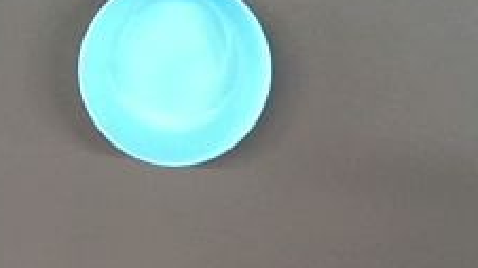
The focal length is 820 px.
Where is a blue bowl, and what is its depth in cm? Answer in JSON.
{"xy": [176, 60], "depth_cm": 54.8}
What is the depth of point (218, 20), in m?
0.531
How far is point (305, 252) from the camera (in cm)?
59.5
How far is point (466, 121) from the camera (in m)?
0.565
